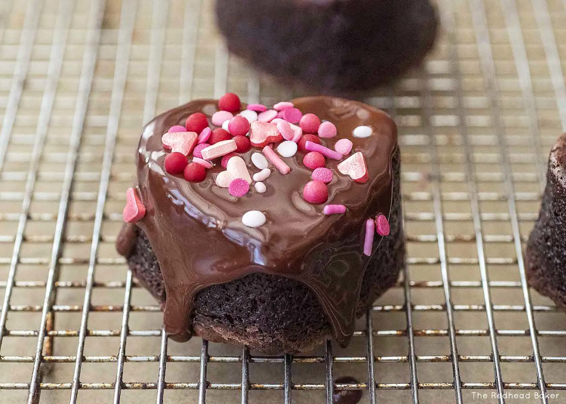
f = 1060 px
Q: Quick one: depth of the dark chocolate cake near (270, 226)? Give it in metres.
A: 0.186 metres
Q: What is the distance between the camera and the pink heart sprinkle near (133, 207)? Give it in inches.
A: 7.8 inches
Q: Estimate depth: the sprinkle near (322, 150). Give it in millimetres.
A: 197 millimetres
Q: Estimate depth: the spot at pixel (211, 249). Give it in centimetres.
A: 18.9 centimetres
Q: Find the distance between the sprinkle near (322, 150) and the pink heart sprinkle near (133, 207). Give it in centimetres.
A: 3.7 centimetres
